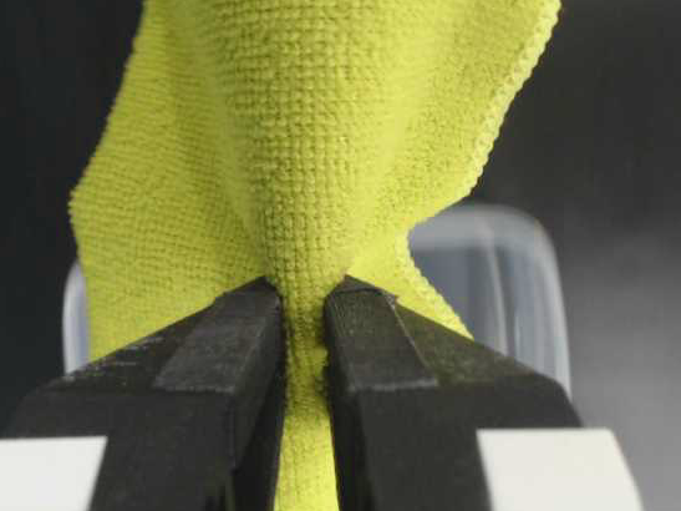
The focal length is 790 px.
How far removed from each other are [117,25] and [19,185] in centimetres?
8.6

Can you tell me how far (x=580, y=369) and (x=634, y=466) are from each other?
0.056 m

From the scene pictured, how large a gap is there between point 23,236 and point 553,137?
0.818ft

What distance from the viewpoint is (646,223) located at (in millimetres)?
370

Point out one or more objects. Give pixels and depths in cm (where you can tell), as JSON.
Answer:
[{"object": "tub", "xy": [497, 282], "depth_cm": 37.3}, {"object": "towel", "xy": [311, 145]}]

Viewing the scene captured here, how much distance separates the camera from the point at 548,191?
1.208 feet

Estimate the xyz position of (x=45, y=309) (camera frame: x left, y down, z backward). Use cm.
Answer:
(13.9, 2.6, -37.0)

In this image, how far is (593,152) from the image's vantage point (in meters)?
0.365

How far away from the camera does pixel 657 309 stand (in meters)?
0.376

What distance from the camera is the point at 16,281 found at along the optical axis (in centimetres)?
36.8

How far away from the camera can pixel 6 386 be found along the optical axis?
0.377 m

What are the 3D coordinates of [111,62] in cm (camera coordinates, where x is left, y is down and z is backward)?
(10.1, -8.5, -34.7)

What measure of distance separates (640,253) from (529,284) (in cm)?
5.3

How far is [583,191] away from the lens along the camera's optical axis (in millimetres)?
368

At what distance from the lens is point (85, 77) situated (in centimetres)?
34.9
